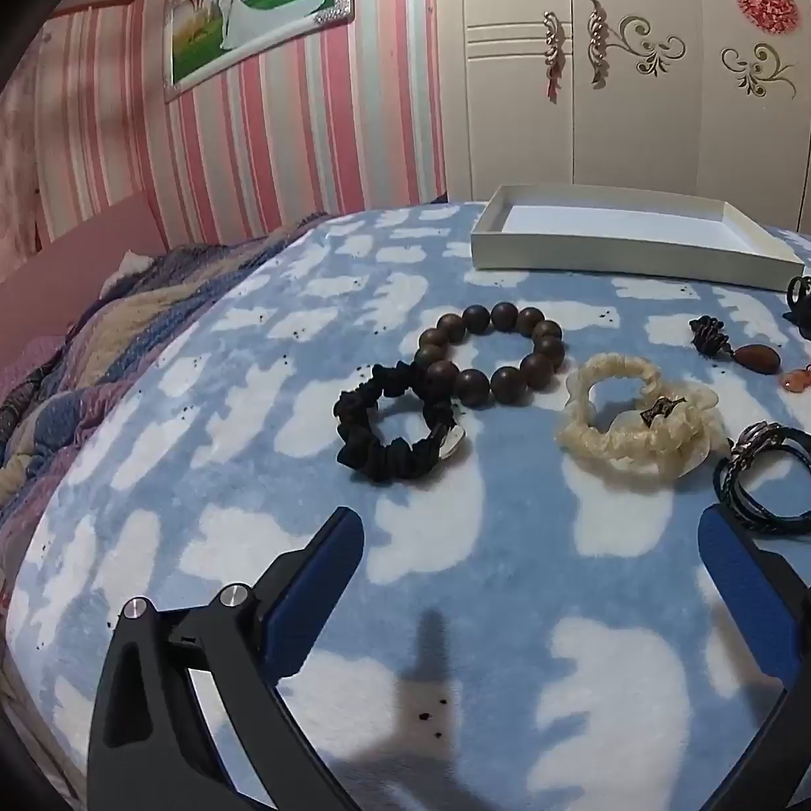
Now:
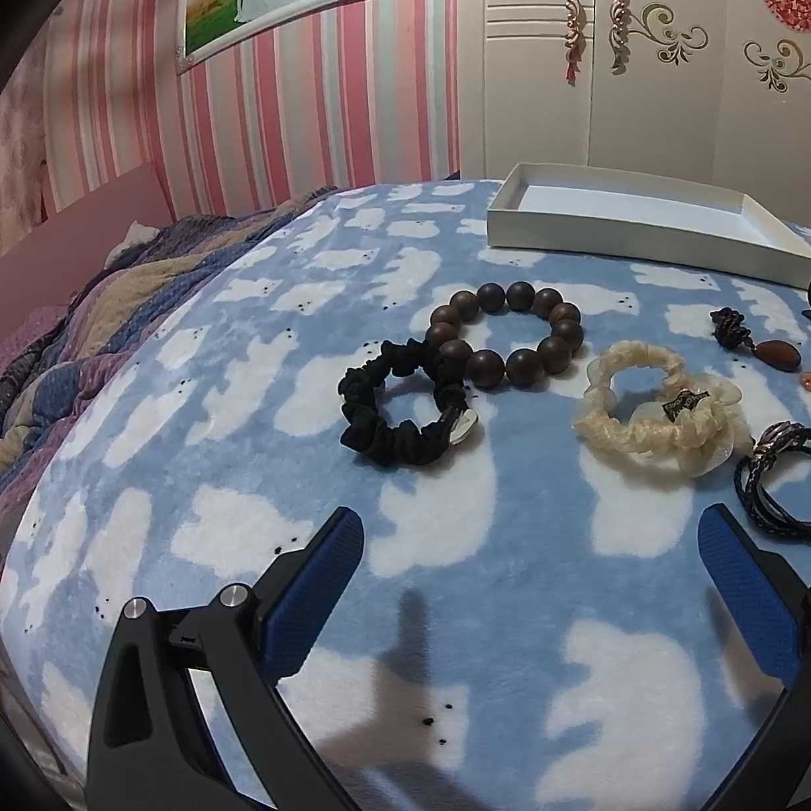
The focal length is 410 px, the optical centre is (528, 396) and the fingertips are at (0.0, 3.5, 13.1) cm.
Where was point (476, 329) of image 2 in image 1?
[463, 349]
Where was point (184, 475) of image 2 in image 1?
[191, 496]
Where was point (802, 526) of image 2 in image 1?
[782, 522]
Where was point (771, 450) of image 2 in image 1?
[748, 450]
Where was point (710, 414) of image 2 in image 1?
[685, 418]
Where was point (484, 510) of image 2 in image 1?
[474, 518]
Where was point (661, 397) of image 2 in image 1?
[640, 405]
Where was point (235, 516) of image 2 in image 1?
[241, 533]
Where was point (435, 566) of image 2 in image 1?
[429, 572]
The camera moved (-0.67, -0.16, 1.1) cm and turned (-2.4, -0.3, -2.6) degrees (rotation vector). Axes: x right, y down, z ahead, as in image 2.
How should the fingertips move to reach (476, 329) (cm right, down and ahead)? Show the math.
In image 1: (463, 349)
Lens distortion: small
Without the rotation = (463, 349) rotated by (2.4, 0.3, 2.6) degrees = (467, 329)
Disparity in x = 467 - 476 = -9 px, too small to triangulate
Estimated depth ≈ 25.0 cm
Right of the camera = (x - centre x) · depth / focal length = (476 - 528) · 25.0 / 410 = -3.2 cm
Down from the camera = (y - centre y) · depth / focal length = (329 - 396) · 25.0 / 410 = -4.1 cm
From the fingertips = (right, down, depth) - fingertips = (-3.2, -4.1, 25.0) - (0.0, 3.5, 13.1) = (-3.2, -7.6, 11.9) cm
Between the fingers? no
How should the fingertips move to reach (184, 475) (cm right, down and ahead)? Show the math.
In image 1: (191, 496)
Lens distortion: too large to triangulate
Estimated depth ≈ 15.3 cm
Right of the camera ≈ -17.8 cm
Down from the camera ≈ 4.1 cm
From the fingertips = (right, down, depth) - fingertips = (-17.8, 4.1, 15.3) - (0.0, 3.5, 13.1) = (-17.8, 0.6, 2.2) cm
Between the fingers? no
